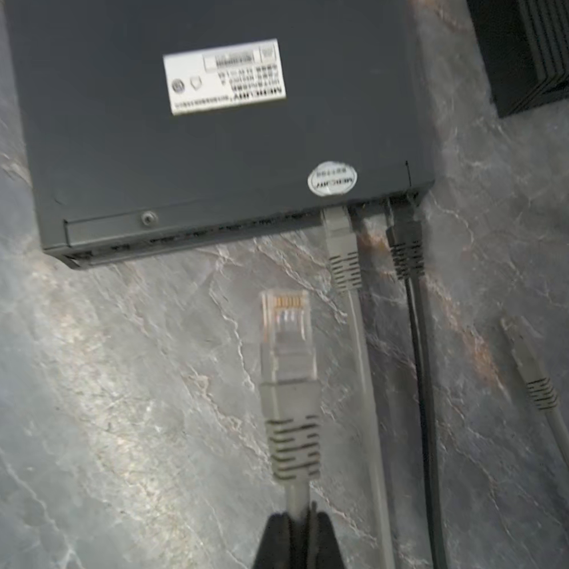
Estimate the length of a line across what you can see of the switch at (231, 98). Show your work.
Actual size ≈ 16.0 cm
Endpoints: (23, 130), (421, 70)
Apparent size = √((421 - 23)² + (130 - 70)²) = 402 px
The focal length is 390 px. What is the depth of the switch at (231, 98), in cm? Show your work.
Depth = focal length · actual size / apparent size = 390 · 16.0 / 402 = 15.5 cm
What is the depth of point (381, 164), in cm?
15.6
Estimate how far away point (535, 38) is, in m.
0.158
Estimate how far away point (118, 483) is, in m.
0.174
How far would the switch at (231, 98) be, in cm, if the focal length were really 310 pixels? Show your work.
Depth = focal length · actual size / apparent size = 310 · 16.0 / 402 = 12.3 cm
